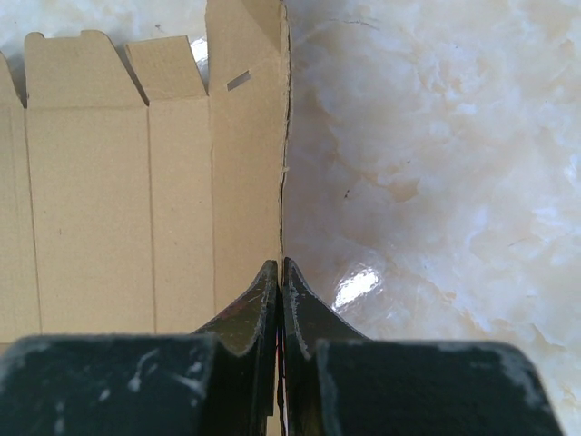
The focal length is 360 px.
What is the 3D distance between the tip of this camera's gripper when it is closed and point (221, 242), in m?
0.095

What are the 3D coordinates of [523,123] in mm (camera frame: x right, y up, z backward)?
(150, 63, -226)

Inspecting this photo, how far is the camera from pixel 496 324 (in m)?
0.237

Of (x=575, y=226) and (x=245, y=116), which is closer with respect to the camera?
(x=245, y=116)

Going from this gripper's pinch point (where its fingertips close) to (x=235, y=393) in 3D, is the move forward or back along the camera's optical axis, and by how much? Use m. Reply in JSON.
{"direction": "back", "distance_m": 0.107}

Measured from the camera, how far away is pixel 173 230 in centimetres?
24.1

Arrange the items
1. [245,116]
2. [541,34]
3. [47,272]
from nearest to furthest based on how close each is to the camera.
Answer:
[245,116] < [541,34] < [47,272]

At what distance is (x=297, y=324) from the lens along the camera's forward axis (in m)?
0.084

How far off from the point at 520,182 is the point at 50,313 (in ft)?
1.097

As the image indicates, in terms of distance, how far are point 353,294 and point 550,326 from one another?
0.433 feet

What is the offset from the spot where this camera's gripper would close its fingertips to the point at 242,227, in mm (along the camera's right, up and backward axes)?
(-24, 16, -61)

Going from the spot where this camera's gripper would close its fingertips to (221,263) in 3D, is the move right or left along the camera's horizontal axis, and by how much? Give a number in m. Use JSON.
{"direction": "left", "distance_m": 0.042}

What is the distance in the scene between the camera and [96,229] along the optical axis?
0.244 meters

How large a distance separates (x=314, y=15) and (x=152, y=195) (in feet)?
0.527

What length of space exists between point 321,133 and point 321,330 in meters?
0.179

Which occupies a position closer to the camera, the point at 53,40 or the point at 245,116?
the point at 245,116

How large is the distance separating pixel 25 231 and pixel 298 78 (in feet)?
0.711

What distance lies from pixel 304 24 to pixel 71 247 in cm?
22.0

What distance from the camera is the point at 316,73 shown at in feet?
0.770

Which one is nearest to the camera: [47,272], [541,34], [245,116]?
[245,116]

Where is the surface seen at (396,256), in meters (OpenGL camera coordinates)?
(0.071, -0.024, -0.240)

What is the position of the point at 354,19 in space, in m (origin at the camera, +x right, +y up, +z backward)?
(0.042, 0.131, -0.230)

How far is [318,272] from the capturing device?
0.803ft

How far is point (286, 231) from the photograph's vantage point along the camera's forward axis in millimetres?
244

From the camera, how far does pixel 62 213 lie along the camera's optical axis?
0.804 feet

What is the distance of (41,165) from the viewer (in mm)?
243
